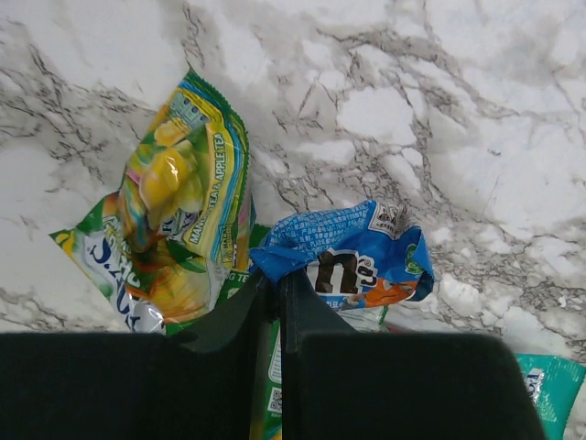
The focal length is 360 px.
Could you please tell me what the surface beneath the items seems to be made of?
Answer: Marble or a marble-look material
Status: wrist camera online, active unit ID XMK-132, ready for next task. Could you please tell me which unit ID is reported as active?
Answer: The active unit ID is XMK-132.
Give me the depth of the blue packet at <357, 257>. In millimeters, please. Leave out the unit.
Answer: 147
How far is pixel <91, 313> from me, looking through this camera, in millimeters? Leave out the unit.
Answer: 245
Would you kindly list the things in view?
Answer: There are several crumpled, colourful packets on a white and grey surface, with a black gripper at the bottom edge.
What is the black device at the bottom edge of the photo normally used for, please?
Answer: Grasping and picking up objects
